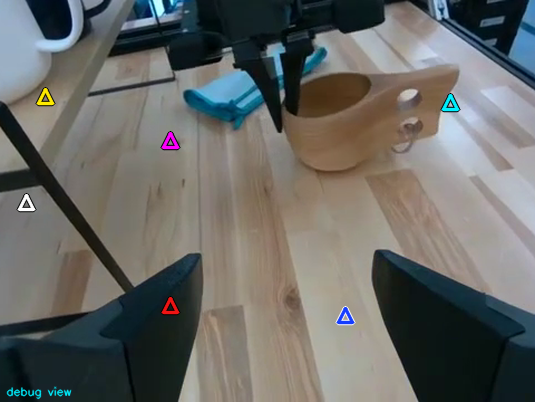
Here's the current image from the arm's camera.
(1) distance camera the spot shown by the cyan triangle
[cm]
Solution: 43.8
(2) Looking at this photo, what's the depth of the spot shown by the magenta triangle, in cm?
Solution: 44.8
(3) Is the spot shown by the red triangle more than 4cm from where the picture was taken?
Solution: yes
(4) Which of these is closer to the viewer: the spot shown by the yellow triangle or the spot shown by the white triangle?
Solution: spot shown by the yellow triangle
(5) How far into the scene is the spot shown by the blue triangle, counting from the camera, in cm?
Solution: 26.1
